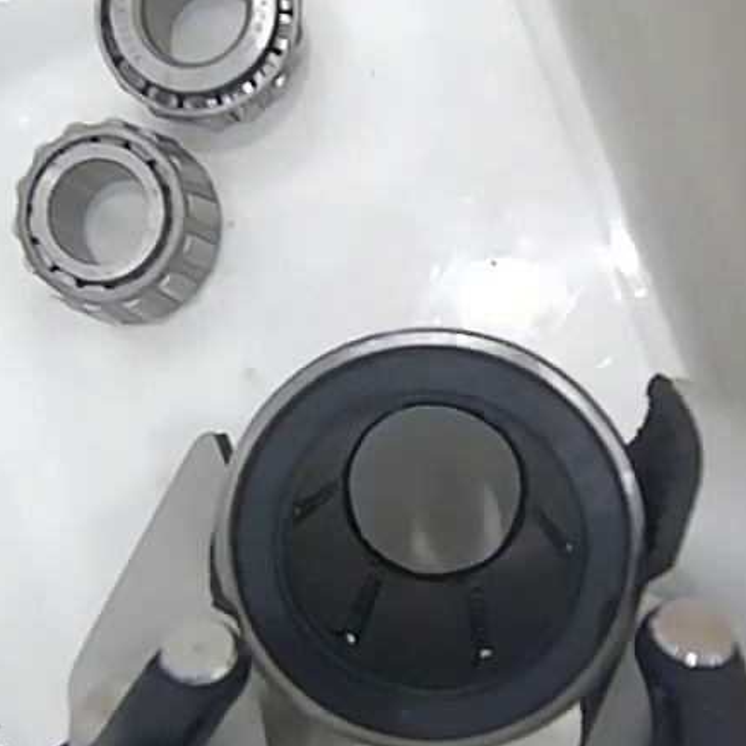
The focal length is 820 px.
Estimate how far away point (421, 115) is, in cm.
15.9
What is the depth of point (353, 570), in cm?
9.9
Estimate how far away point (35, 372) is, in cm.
16.9
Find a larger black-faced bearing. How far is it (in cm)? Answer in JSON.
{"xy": [433, 512], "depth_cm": 9.9}
